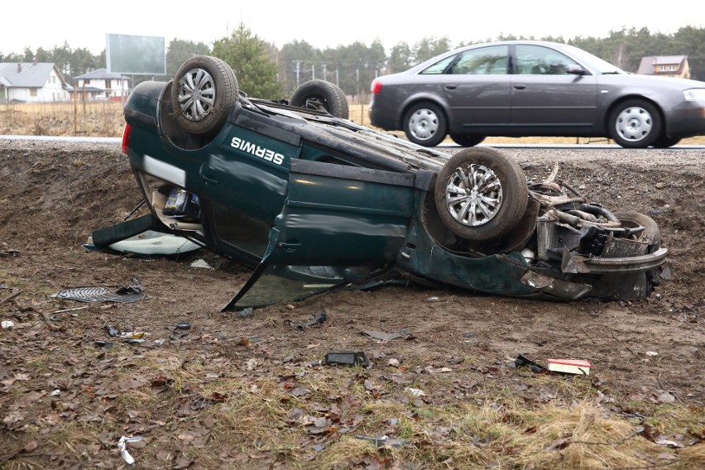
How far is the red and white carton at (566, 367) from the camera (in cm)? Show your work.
Endpoints: (546, 365), (590, 368)
Actual span ≈ 25.7 cm
Span in the image = √((590 - 546)² + (368 - 365)²) = 44 px
Focal length ≈ 780 px
Depth = focal length × actual span / span in the image = 780 × 25.7 / 44 = 455.6 cm
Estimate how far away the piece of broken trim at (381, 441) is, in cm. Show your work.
Endpoints: (356, 438), (409, 441)
Actual span ≈ 24.8 cm
Span in the image = √((409 - 356)² + (441 - 438)²) = 53 px
Depth = focal length × actual span / span in the image = 780 × 24.8 / 53 = 365.0 cm
